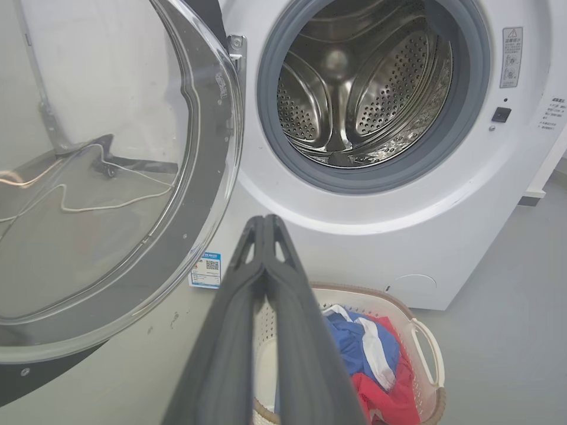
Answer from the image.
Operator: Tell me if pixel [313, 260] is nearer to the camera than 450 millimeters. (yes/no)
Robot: no
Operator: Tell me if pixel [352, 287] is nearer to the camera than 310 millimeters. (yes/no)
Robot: no
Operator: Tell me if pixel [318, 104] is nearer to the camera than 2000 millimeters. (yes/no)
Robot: yes
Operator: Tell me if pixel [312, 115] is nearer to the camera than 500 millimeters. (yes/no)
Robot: no
